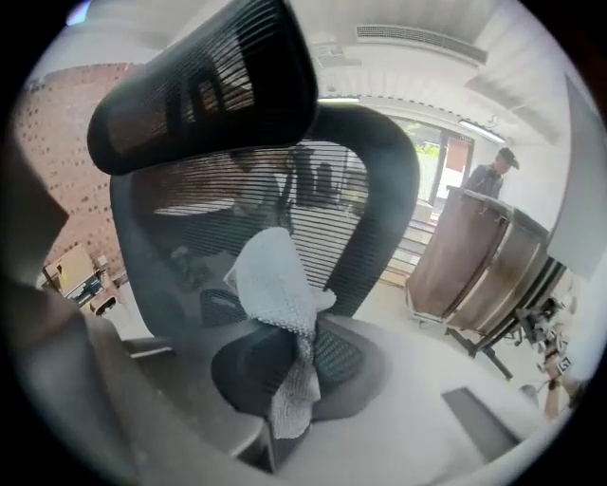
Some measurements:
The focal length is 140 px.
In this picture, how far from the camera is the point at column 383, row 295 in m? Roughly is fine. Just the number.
1.2
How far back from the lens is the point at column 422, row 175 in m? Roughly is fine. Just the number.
2.6
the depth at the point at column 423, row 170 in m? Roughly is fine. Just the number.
2.6
